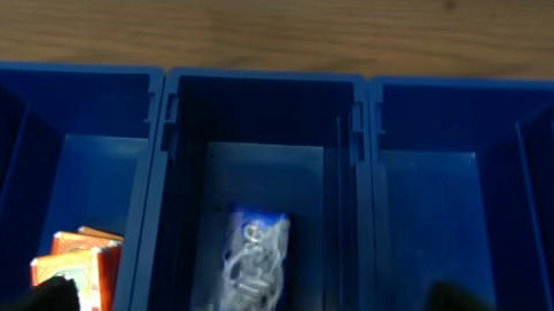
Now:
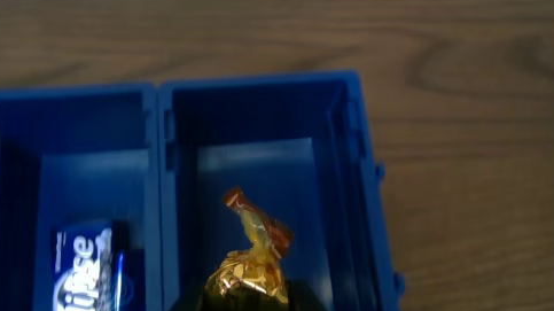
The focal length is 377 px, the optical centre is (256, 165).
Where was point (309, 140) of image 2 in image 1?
[473, 155]
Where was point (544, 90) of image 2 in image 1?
out of view
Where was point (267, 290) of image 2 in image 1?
moved
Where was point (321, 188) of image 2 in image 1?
[489, 205]
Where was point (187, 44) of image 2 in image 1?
[348, 48]
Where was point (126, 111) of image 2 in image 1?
[321, 103]
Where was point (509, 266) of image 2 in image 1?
out of view
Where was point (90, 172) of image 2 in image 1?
[253, 161]
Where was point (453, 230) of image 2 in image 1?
out of view
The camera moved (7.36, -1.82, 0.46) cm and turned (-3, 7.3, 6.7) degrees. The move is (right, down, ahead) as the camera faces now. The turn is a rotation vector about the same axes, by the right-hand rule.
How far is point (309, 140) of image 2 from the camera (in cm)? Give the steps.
In image 1: (473, 155)
Lens distortion: small
With the camera's turn undone = (473, 155) rotated by (3, -7.3, -6.7) degrees = (410, 115)
Parallax in x = 410 - 309 = 101 px
Pixels from centre = 410 - 256 = 154 px
Depth = (focal length * move right - pixels from centre * move ahead) / parallax = (377 * 7.36 - 154 * 0.46) / 101 = (2774.72 - 70.84) / 101 = 2703.88 / 101 = 26.8 cm
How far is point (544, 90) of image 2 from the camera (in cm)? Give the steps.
In image 1: out of view, so can't triangulate
Estimated depth ≈ 29.0 cm
